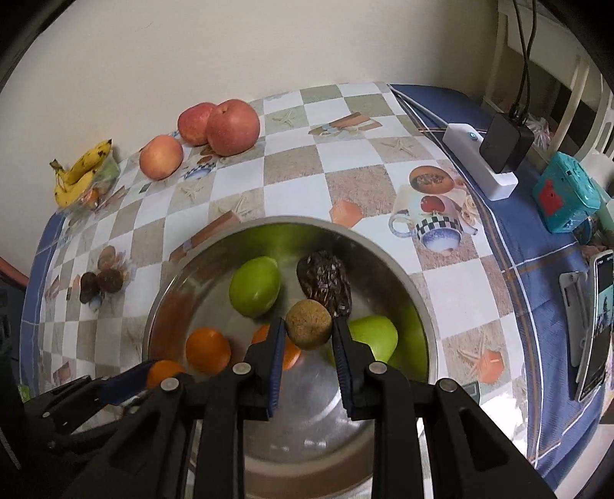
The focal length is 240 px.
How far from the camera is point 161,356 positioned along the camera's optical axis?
0.17 metres

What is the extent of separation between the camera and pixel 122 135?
13.32 inches

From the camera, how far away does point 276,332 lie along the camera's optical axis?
4.13 inches

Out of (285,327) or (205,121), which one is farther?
(205,121)

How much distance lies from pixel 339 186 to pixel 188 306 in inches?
7.43

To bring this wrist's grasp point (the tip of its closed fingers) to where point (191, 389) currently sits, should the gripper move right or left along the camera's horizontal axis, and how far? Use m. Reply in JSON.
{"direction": "left", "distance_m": 0.042}

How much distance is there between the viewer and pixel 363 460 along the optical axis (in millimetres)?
122

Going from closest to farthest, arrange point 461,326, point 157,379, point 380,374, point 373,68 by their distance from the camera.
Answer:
point 380,374 < point 157,379 < point 461,326 < point 373,68

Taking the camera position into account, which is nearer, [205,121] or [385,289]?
[385,289]

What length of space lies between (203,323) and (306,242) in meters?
0.12

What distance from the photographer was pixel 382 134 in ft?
0.88

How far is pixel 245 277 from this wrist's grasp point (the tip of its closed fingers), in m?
0.07

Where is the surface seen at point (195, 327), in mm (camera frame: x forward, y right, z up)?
(197, -102, -60)

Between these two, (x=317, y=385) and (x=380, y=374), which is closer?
(x=380, y=374)

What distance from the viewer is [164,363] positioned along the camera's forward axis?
0.13 meters

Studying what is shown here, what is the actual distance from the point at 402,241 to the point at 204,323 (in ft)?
0.65

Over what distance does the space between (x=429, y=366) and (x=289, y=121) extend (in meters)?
0.35

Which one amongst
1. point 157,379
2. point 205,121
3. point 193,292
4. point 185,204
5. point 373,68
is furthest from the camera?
point 373,68

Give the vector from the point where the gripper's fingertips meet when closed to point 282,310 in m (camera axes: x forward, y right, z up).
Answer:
(0.066, -0.021, -0.003)

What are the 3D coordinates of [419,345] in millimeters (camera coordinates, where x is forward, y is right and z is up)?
(142, 78, -56)

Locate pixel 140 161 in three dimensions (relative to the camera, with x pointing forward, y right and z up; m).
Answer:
(0.270, -0.254, 0.157)

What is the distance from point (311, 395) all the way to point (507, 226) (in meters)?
0.26

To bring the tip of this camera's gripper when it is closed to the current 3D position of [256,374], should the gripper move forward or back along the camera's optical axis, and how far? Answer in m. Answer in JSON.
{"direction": "back", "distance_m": 0.051}

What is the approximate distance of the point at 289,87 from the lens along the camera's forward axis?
1.125 feet

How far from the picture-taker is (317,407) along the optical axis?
159 millimetres

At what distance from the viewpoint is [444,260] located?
18.9 centimetres

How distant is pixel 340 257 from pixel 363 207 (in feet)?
0.21
